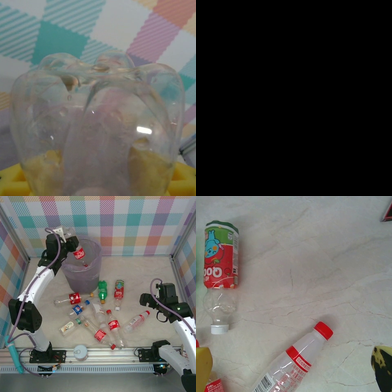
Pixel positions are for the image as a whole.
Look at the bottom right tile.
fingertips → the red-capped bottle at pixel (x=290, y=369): 15.8 cm.
